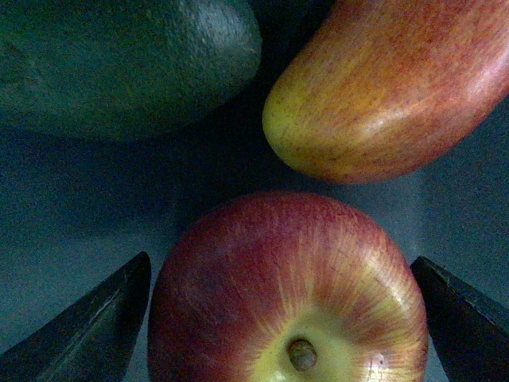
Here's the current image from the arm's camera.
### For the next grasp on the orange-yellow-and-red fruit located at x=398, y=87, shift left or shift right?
Easy: right.

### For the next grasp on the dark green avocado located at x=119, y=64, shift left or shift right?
Easy: left.

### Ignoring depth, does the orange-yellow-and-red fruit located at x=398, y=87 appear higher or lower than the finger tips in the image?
In the image, the orange-yellow-and-red fruit located at x=398, y=87 appears higher than the finger tips.

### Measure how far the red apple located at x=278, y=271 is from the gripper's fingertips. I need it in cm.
Looks like 3.3 centimetres.

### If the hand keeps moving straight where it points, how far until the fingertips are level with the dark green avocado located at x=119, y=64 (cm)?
0.9 centimetres forward.

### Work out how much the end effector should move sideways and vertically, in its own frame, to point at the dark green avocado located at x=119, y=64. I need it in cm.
Move 4.2 centimetres left and 5.9 centimetres up.

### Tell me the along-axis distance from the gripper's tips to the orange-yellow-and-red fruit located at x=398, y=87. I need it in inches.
Roughly 0.4 inches ahead of the tips.

